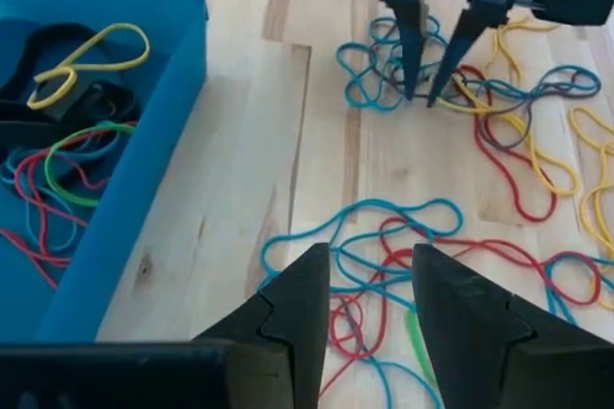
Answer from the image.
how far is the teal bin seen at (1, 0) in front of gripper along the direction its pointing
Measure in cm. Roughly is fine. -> In the gripper's forward direction, the gap from the tips to the teal bin seen at (1, 0) measures 22 cm.
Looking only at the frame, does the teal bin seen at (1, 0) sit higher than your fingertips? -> Yes.
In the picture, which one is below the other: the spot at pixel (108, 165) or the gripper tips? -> In the picture, the gripper tips are below the spot at pixel (108, 165).
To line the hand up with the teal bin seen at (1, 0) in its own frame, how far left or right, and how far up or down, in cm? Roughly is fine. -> Aligning the claw with the teal bin seen at (1, 0) in the gripper's own frame takes 26 cm to the left and 9 cm up.
